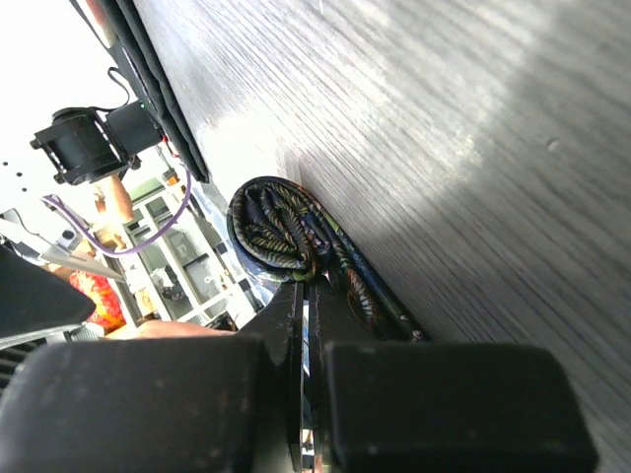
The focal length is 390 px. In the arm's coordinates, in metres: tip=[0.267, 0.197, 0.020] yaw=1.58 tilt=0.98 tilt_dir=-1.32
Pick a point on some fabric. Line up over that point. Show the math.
Fabric: pixel (288, 240)
Where the gripper would land: (334, 266)
Error right in the picture ≈ -0.010 m
Error up in the picture ≈ 0.023 m
Picture right, in the arm's axes = (cos(yaw), sin(yaw)) = (cos(1.58), sin(1.58)) = (-0.009, 1.000)
Picture up, in the arm's axes = (-sin(yaw), cos(yaw)) = (-1.000, -0.009)
Move = error right × picture right + error up × picture up = -0.010 × (-0.009, 1.000) + 0.023 × (-1.000, -0.009) = (-0.023, -0.010) m
Target = tip + move = (0.267, 0.197) + (-0.023, -0.010) = (0.244, 0.187) m
Distance to move = √((-0.023)² + (-0.010)²) = 0.025 m
Lined up before moving (within 0.02 m)? 0.025 ≥ 0.02, so no
